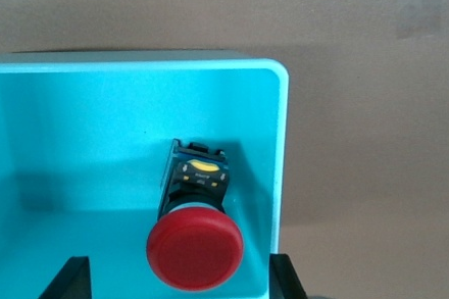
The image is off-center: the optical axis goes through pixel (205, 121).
Prompt: From the gripper's fingertips, what is the position of the yellow button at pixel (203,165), in inches? Axes: x right, y down, z forward.
Response: (0.4, -1.7, 0.7)

